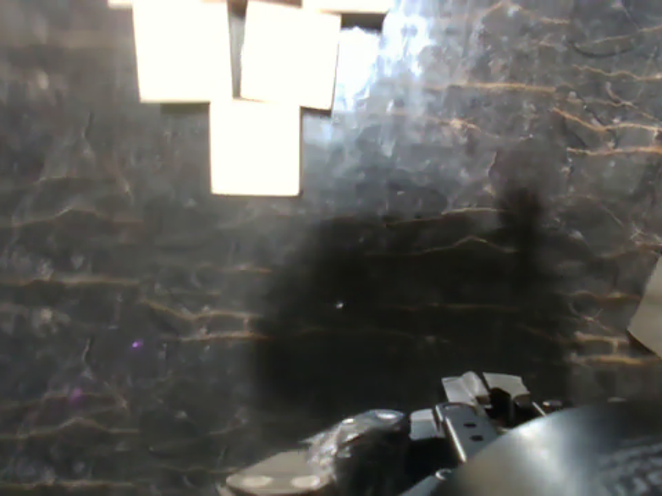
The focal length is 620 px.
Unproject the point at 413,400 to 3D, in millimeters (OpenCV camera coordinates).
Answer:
(58, 108, 438)

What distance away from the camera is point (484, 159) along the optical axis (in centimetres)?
40.2

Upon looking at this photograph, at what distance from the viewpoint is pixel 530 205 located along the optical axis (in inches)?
16.07

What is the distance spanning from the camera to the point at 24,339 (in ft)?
1.418

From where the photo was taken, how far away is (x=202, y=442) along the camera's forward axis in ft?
1.464

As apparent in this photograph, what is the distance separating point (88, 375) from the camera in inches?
17.20

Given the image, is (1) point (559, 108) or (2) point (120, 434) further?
(2) point (120, 434)

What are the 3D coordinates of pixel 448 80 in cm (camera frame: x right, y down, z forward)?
(7.5, -10.6, 39.2)

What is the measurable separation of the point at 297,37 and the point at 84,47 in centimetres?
13.9

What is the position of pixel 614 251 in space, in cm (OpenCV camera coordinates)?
(19.3, 0.2, 41.4)

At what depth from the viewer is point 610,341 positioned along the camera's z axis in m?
0.427

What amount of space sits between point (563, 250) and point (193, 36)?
267 millimetres

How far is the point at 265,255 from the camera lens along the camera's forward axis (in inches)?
16.45

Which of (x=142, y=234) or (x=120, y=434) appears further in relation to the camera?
(x=120, y=434)

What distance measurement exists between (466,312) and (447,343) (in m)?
0.026

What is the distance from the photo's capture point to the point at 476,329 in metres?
0.427

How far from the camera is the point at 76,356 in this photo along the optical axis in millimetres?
434

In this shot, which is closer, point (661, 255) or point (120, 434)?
point (661, 255)

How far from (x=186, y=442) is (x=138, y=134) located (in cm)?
21.4

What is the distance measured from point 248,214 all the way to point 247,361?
103 millimetres

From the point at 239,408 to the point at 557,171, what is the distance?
0.270 meters
